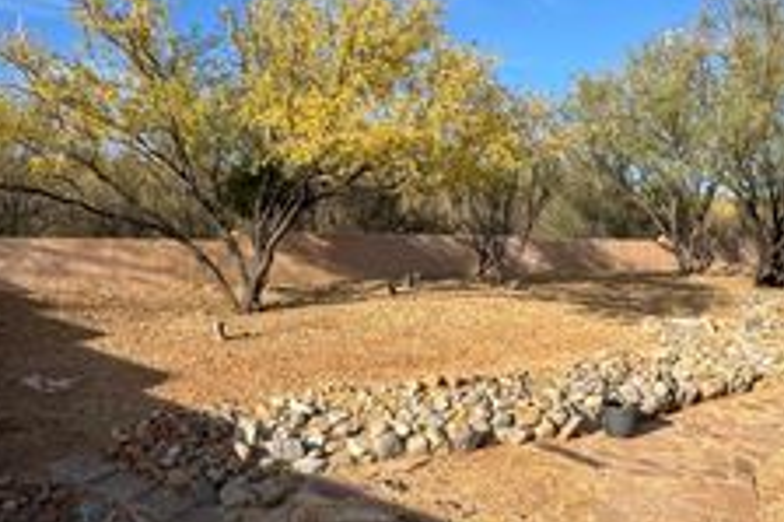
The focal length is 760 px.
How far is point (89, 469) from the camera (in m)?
4.889
